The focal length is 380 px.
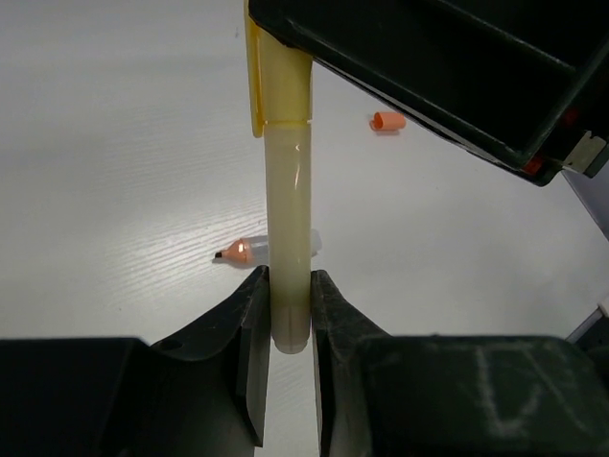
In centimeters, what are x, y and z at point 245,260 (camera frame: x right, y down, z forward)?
(-5.2, 2.9, 33.5)

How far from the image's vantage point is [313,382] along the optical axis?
1.87 inches

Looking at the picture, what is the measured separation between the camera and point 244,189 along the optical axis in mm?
369

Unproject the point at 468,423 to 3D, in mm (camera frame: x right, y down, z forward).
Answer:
(13, 16, 30)

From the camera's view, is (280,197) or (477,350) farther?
(280,197)

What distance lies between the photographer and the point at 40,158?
1.011ft

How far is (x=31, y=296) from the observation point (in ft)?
0.88

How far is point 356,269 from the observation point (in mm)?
383

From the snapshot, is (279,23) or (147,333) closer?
(279,23)

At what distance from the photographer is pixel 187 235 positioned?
1.083 feet

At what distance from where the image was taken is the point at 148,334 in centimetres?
28.8

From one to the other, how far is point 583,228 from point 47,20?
0.74 meters

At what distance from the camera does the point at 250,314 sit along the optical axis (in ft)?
0.32

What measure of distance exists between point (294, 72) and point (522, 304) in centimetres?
46.4

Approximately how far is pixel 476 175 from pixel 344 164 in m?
0.21

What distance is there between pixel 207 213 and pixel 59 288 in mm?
129

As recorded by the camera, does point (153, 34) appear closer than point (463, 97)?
No

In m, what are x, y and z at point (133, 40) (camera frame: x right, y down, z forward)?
(-0.177, -0.194, 0.388)

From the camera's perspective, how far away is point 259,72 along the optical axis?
10.8 cm

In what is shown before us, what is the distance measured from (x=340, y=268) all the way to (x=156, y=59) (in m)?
0.29

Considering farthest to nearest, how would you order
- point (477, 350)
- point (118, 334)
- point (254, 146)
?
point (254, 146) > point (118, 334) > point (477, 350)

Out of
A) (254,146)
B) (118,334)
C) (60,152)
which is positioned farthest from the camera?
(254,146)

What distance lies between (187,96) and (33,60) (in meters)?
0.13
